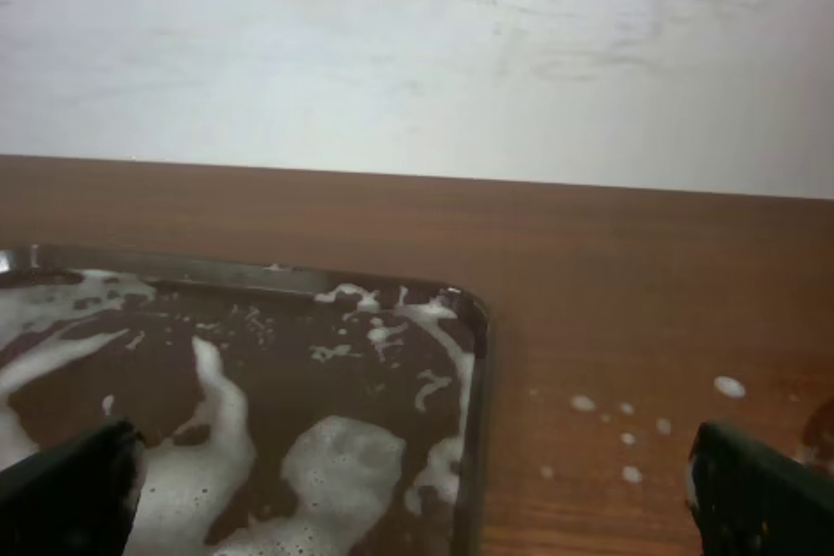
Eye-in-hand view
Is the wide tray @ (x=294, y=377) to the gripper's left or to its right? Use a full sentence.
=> To line up with the wide tray, the gripper must shift left.
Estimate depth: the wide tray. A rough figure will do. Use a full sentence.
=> The range from the camera to the wide tray is 350 mm.
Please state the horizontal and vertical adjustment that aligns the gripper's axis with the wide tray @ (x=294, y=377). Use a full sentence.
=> To line the gripper up with the wide tray @ (x=294, y=377) in its own frame, it should move 73 mm to the left and 152 mm down.
